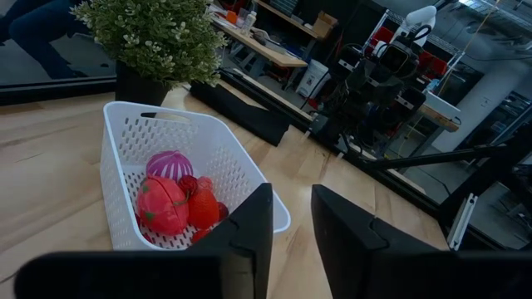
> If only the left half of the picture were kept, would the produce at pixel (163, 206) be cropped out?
no
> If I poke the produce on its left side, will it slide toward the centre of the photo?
yes
